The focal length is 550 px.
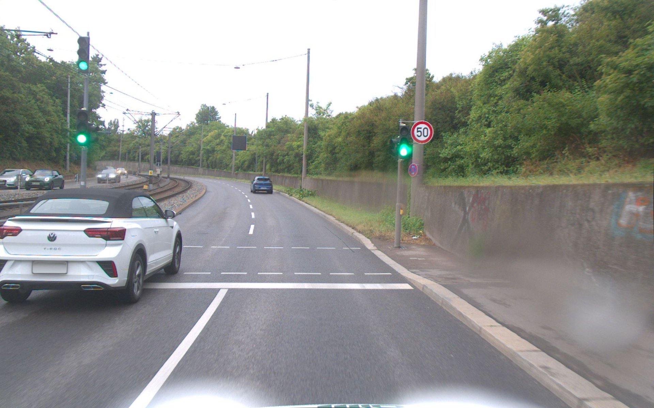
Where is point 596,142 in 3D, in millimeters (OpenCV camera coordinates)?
(5587, -1185, 11651)

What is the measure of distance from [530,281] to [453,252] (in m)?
4.65

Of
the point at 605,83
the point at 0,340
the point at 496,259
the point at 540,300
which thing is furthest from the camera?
the point at 496,259

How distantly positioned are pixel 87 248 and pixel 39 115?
59.1 meters

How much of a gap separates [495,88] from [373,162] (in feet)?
40.6

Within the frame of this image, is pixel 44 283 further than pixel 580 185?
No

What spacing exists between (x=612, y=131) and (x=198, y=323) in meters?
9.77

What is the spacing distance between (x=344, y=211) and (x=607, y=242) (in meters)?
17.6

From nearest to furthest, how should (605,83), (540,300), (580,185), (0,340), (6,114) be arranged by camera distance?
(0,340) → (540,300) → (580,185) → (605,83) → (6,114)

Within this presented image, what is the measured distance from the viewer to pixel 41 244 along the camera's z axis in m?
6.14

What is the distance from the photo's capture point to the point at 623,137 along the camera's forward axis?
11584 mm

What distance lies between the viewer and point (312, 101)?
1932 inches

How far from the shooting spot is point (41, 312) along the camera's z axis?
20.4 ft

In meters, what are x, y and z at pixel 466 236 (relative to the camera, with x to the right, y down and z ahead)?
(3.19, 0.82, 13.12)

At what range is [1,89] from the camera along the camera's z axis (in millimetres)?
47929

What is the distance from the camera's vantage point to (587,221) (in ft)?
26.2

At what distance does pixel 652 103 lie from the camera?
8.76 m

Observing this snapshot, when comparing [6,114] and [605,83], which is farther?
[6,114]

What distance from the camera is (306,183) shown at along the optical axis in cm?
4477

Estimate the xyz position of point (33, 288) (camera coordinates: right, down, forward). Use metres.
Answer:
(-3.30, 0.93, 6.07)

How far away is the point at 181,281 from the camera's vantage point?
9.46 meters

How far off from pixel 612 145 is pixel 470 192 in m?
3.30

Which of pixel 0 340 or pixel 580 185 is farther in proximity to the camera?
pixel 580 185
